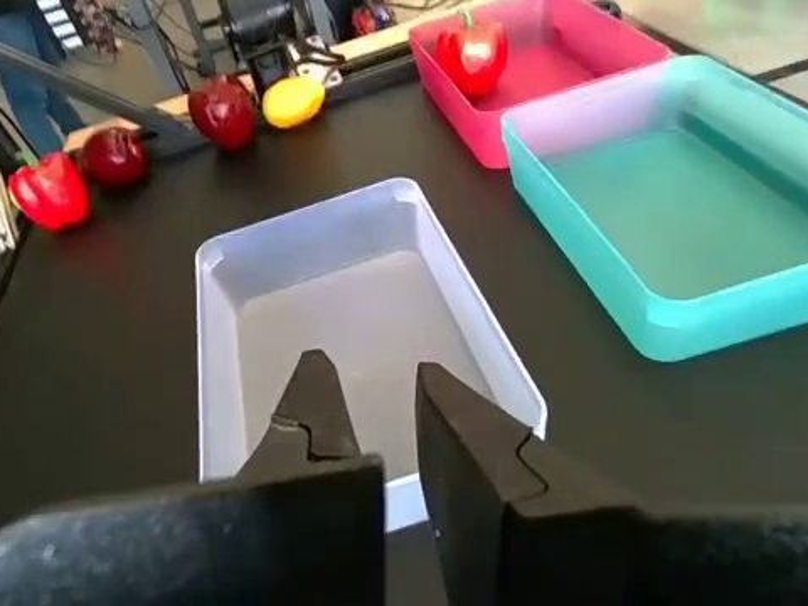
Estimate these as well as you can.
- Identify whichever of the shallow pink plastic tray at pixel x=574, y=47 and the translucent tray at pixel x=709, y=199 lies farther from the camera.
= shallow pink plastic tray
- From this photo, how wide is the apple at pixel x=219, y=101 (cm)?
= 9.4
